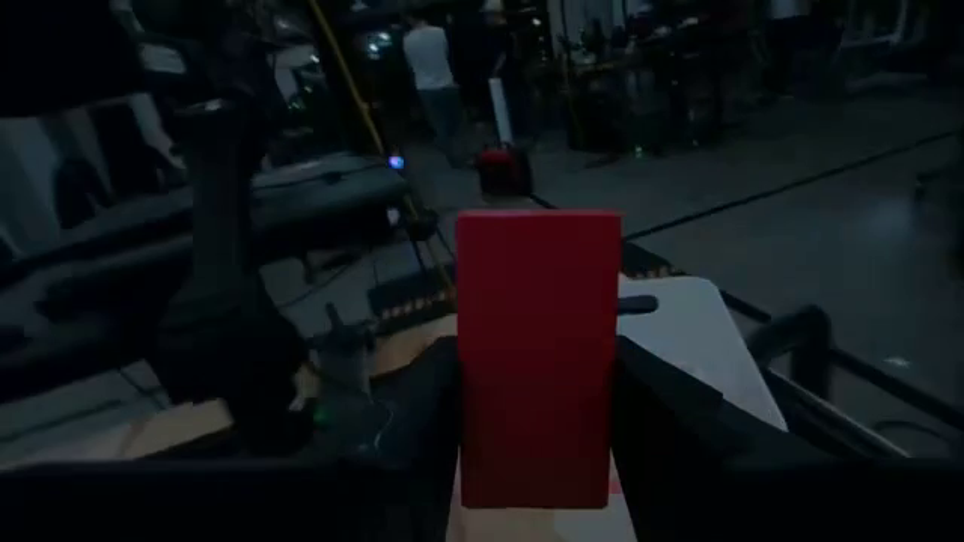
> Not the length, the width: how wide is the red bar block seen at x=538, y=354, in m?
about 0.029 m
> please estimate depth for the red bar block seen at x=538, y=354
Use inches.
about 3.6 in
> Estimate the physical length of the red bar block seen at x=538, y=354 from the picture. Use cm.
about 5.7 cm
